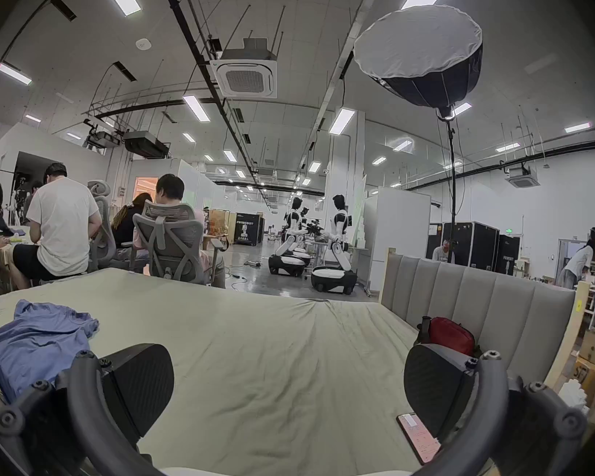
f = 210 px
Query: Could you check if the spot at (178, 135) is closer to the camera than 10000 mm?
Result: Yes
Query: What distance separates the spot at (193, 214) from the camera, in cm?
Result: 117 cm
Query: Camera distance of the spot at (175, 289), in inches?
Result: 41 in
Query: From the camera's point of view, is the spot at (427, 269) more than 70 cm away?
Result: Yes
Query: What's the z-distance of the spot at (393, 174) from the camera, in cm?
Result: 741 cm
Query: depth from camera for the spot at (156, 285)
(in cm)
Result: 103 cm
